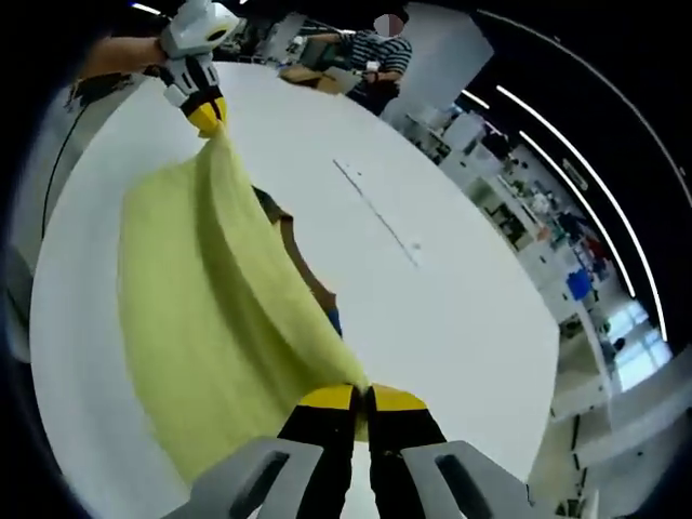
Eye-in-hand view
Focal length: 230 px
Query: Given 270mm, is the spot at (x=530, y=288) nearer the camera than that?
Result: no
Query: Given 300mm, is the cloth at (x=233, y=281) nearer the camera than that?
Result: yes
Query: Given 200mm, is the spot at (x=527, y=398) nearer the camera than that?
Result: no
Query: Given 200mm, is the spot at (x=523, y=366) nearer the camera than that?
Result: no
Query: Given 60mm, is the spot at (x=311, y=401) nearer the camera than that?
Result: no
Query: Given 900mm, is the spot at (x=481, y=266) nearer the camera than that?
Result: yes
Query: Given the spot at (x=176, y=170) and the spot at (x=173, y=251), return the one closer to the camera.
Result: spot at (x=173, y=251)
